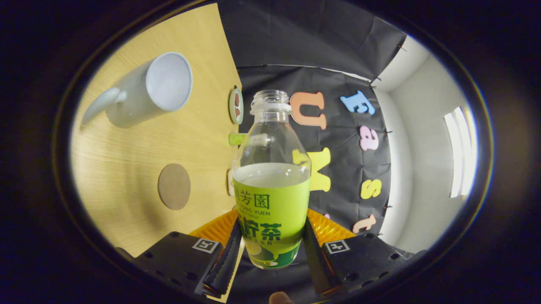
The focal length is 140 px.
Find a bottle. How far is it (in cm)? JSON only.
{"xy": [271, 161], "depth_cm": 9.0}
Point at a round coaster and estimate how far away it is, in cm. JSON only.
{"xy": [173, 180], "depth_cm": 22.5}
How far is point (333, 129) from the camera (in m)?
0.94
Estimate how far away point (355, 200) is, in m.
0.90
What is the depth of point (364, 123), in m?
0.97
